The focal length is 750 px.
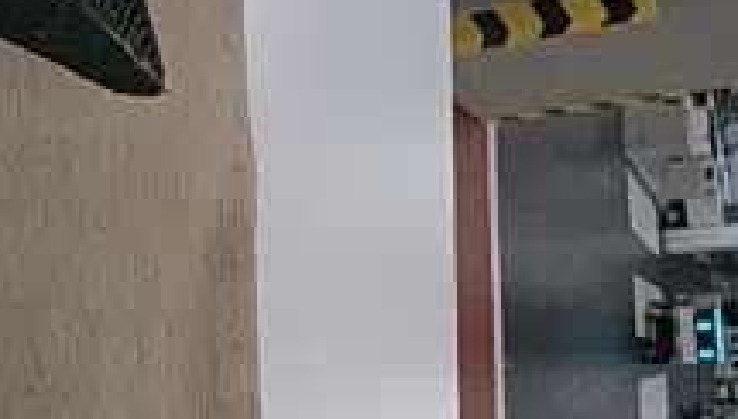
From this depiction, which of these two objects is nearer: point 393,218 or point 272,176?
point 272,176

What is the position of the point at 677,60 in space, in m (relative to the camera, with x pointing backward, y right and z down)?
(-2.385, 1.013, -0.490)

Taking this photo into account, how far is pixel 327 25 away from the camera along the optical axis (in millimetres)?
414

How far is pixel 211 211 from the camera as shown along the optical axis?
291 mm

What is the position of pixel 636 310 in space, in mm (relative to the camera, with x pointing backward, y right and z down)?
(-6338, 2378, 894)

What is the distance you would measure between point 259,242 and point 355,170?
10.0 centimetres

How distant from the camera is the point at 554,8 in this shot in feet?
7.121

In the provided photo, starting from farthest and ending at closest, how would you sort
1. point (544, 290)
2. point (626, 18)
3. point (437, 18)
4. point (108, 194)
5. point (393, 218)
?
point (544, 290), point (626, 18), point (437, 18), point (393, 218), point (108, 194)

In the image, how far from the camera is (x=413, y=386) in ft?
1.498

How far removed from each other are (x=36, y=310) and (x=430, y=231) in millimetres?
311

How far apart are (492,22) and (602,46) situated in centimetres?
35.6

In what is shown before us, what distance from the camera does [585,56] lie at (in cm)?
237.5

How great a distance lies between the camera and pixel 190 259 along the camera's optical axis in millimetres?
278

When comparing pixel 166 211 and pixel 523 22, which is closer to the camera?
pixel 166 211

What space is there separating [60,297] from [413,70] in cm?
32.3

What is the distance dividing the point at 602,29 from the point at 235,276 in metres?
2.061

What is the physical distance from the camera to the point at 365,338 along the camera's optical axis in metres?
0.414

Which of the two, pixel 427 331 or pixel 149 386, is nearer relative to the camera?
pixel 149 386

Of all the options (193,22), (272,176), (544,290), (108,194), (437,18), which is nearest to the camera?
(108,194)

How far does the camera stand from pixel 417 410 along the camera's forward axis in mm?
456

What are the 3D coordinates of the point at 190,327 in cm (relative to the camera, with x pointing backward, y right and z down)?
(-27.3, -6.3, 4.3)

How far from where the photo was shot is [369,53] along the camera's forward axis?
45.2 centimetres

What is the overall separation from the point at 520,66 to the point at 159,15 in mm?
2297
